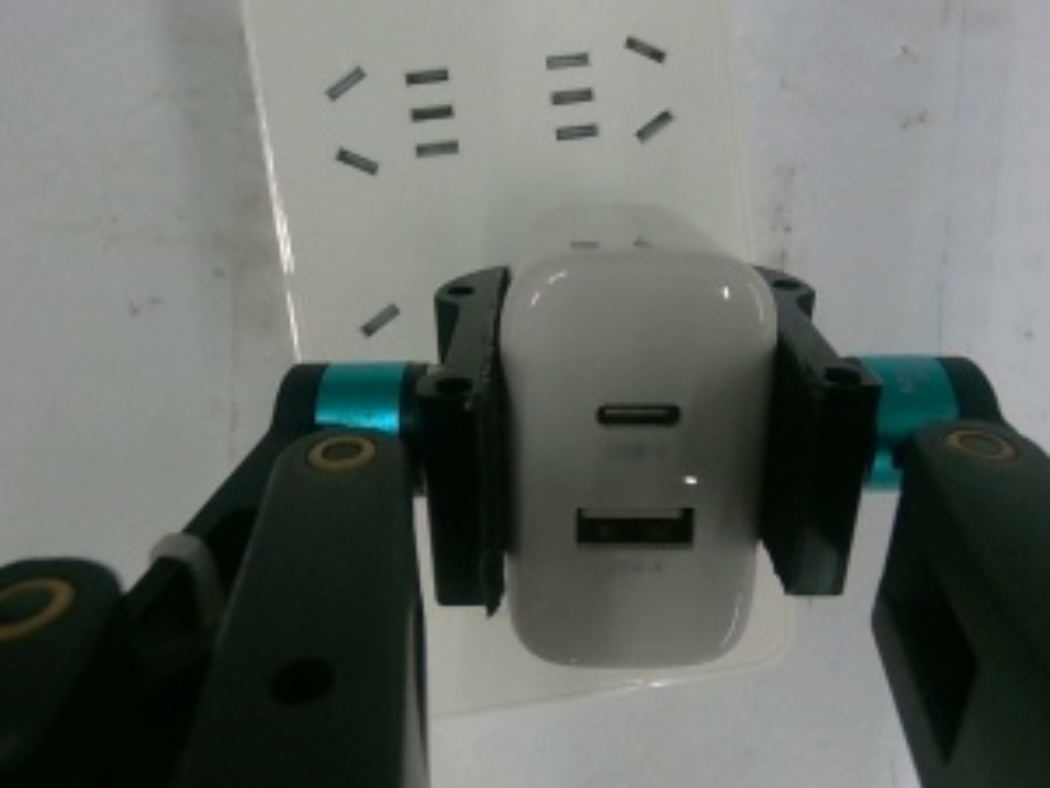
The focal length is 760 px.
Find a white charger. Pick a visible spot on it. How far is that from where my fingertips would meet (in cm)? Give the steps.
Where the fingertips would meet: at (615, 418), depth ≈ 11.2 cm
White charger: at (642, 320), depth ≈ 8.2 cm
Forward = object depth − fingertip depth = 8.2 − 11.2 = -3.0 cm
Right of the fingertips ≈ 0.1 cm
Down from the fingertips ≈ -1.2 cm
Distance = √(forward² + right² + down²) = √((-3.0)² + 0.1² + (-1.2)²) = 3.2 cm
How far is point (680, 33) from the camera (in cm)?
13.7
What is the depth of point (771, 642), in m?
0.147
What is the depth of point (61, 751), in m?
0.044
